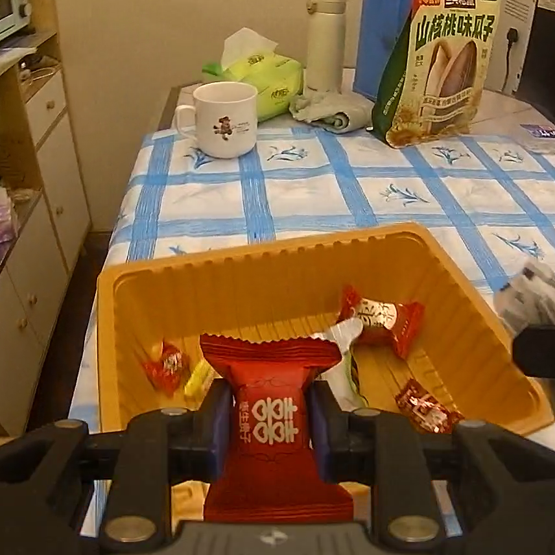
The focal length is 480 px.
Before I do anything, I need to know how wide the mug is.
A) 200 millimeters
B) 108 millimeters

B) 108 millimeters

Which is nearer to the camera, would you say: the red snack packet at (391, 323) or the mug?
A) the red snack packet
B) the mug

A) the red snack packet

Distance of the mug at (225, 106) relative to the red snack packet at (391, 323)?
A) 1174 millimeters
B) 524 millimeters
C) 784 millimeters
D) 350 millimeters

D) 350 millimeters

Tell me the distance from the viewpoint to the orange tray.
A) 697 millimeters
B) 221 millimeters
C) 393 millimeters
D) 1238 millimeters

C) 393 millimeters

